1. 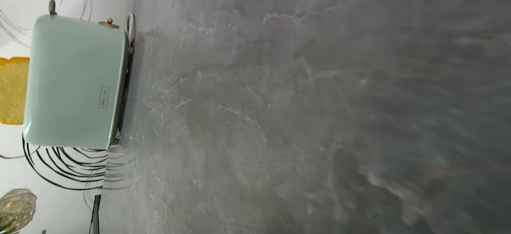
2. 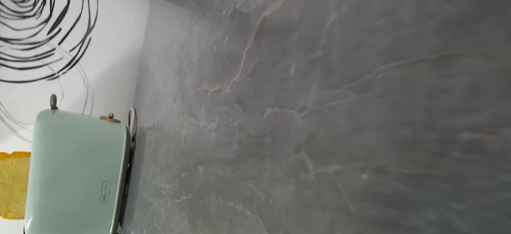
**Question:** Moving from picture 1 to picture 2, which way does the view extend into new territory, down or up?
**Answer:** up

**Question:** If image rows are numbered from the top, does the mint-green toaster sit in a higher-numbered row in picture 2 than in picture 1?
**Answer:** yes

